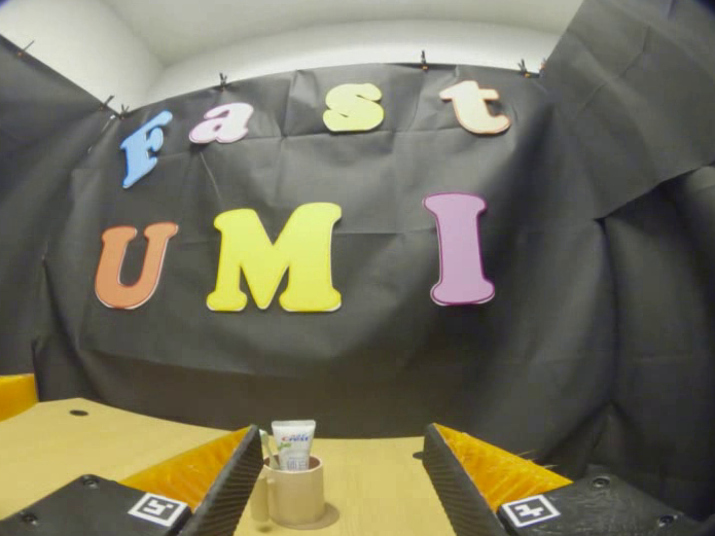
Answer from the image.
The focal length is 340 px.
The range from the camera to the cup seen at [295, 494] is 28.1 cm.
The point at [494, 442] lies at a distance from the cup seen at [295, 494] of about 53.4 cm.
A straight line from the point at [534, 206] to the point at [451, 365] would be 52.6 cm long.
